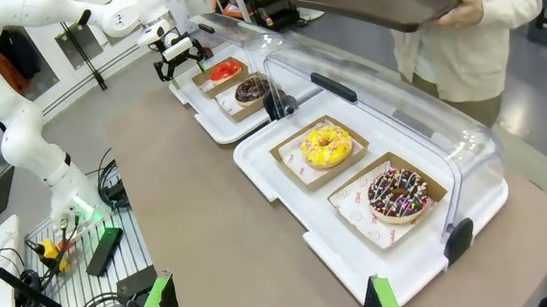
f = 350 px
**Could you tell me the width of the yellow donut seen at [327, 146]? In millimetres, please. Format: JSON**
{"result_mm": 92}

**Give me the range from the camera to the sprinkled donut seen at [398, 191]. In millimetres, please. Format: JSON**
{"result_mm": 494}

